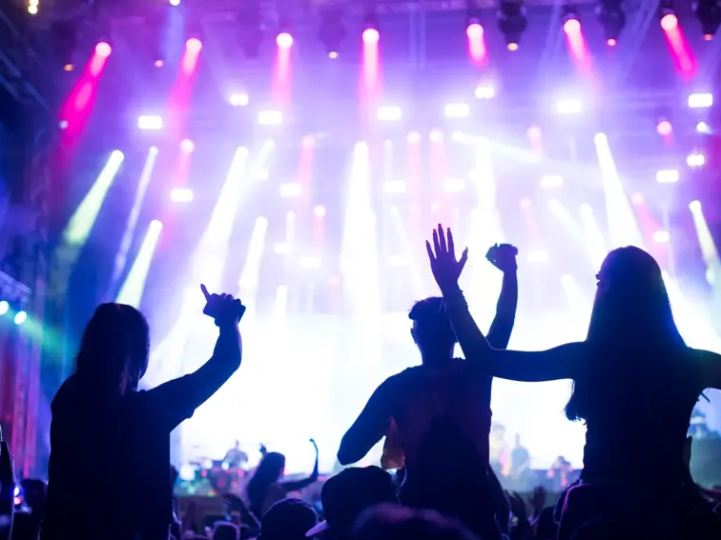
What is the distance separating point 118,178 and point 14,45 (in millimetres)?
4250

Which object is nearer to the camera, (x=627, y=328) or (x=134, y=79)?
(x=627, y=328)

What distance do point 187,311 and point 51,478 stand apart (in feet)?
50.2

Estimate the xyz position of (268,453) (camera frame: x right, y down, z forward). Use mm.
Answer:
(-795, 1594, 6965)

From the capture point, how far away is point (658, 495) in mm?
2023

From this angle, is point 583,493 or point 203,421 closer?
point 583,493

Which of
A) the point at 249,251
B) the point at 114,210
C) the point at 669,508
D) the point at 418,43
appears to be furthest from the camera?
the point at 249,251

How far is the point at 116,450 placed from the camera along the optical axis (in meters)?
2.43

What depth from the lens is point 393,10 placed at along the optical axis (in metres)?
10.4

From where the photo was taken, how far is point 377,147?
1627 cm

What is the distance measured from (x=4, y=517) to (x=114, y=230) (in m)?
14.9

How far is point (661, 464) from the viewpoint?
211 cm

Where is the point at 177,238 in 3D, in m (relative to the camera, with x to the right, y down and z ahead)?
(-3.91, -0.67, 17.45)

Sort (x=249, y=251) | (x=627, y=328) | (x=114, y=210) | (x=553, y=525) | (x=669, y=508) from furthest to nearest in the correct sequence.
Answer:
1. (x=249, y=251)
2. (x=114, y=210)
3. (x=553, y=525)
4. (x=627, y=328)
5. (x=669, y=508)

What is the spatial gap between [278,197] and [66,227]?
4.93 metres

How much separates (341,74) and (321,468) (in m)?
8.25

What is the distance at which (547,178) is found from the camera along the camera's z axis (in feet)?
55.2

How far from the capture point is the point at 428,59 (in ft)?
43.9

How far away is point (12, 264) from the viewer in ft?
40.7

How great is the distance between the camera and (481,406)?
2.63 m

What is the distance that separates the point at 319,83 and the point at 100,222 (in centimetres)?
488

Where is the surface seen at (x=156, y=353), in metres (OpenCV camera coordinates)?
(-4.35, 1.80, 17.36)

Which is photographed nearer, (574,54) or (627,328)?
(627,328)
